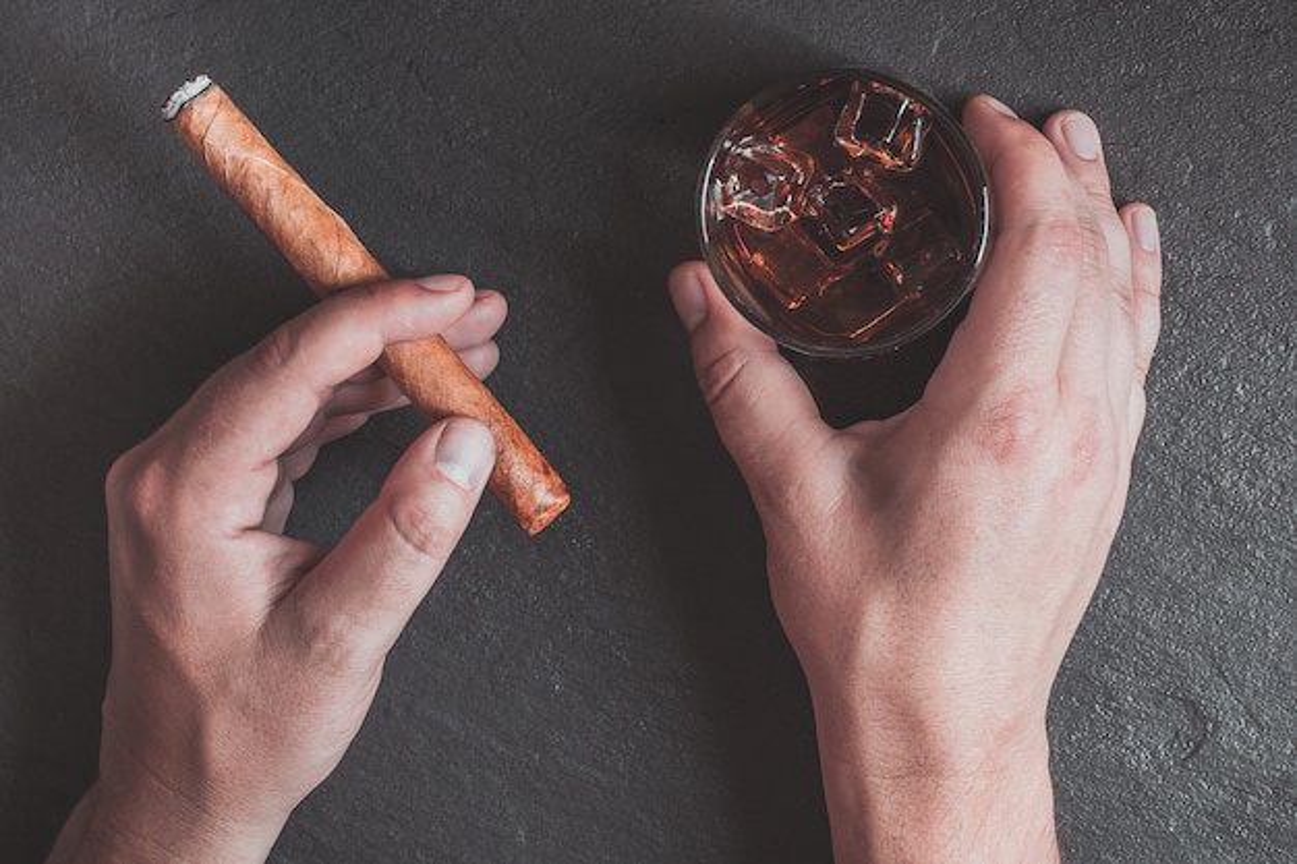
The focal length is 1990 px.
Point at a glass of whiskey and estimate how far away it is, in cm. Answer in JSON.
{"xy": [844, 212], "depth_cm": 54.2}
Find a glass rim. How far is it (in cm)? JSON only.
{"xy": [960, 154], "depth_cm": 53.6}
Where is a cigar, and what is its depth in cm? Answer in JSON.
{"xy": [349, 270], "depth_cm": 53.1}
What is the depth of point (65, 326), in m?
0.61
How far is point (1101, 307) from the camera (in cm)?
55.0
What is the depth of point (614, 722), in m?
0.61
